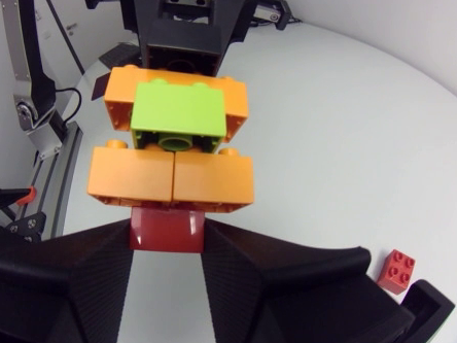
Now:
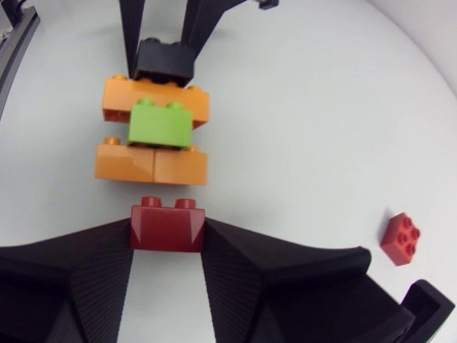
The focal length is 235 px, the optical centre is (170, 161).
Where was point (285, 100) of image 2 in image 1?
[285, 184]
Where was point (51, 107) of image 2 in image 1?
[107, 214]
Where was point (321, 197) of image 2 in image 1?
hidden
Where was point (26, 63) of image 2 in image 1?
[78, 174]
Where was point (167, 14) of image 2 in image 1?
hidden
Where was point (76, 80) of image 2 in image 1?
hidden
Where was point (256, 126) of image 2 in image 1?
[262, 212]
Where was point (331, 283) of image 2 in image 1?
on the gripper
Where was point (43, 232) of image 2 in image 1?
hidden
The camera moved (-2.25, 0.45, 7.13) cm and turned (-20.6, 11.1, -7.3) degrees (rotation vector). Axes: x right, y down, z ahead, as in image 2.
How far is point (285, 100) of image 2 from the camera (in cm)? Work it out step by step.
Same point in image 1: (285, 184)
Lens distortion: too large to triangulate
Depth by eye ≈ 19.6 cm
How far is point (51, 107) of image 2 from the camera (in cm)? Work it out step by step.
Same point in image 1: (107, 214)
Lens distortion: too large to triangulate
Depth by eye ≈ 21.8 cm
